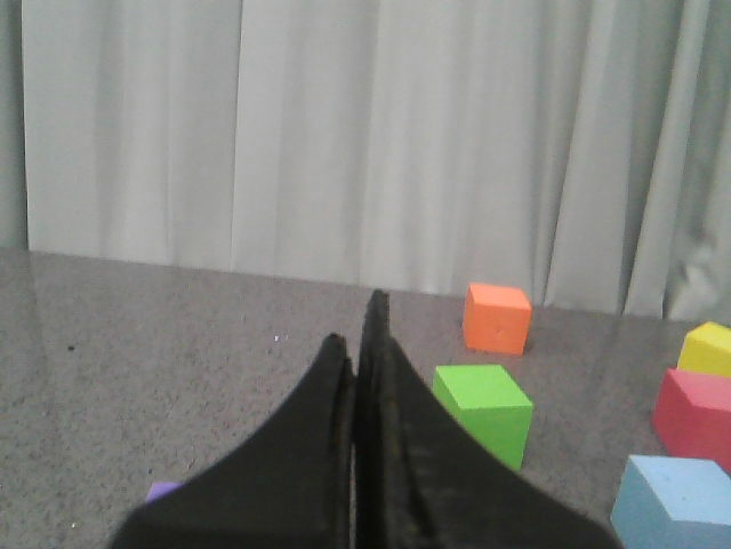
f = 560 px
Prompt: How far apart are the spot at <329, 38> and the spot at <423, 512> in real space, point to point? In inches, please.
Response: 27.8 inches

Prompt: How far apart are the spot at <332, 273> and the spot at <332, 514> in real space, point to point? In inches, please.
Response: 28.7 inches

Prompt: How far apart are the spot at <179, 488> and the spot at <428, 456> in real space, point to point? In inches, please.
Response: 1.2 inches

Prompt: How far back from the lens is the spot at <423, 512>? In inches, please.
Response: 2.4 inches

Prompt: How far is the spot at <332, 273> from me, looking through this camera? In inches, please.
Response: 31.0 inches

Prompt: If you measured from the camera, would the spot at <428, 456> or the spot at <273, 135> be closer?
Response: The spot at <428, 456>

